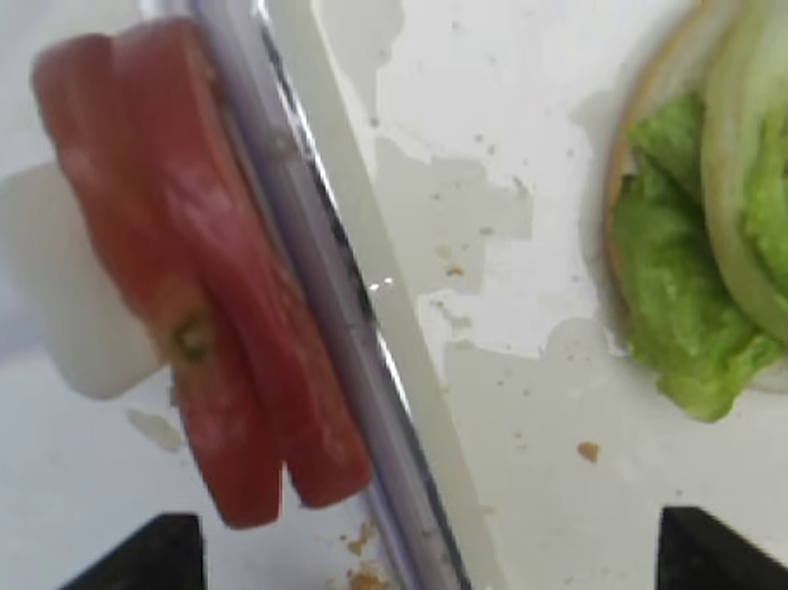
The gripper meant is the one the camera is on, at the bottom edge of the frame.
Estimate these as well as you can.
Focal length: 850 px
- How far should I advance the hand so its fingertips are level with the tomato slice at (x=165, y=70)? (in centimeters)
- roughly 3.7 centimetres
- To aim at the tomato slice at (x=165, y=70), where should the TCP go, across and up or down? (in centimeters)
- left by 4.1 centimetres / up by 6.6 centimetres
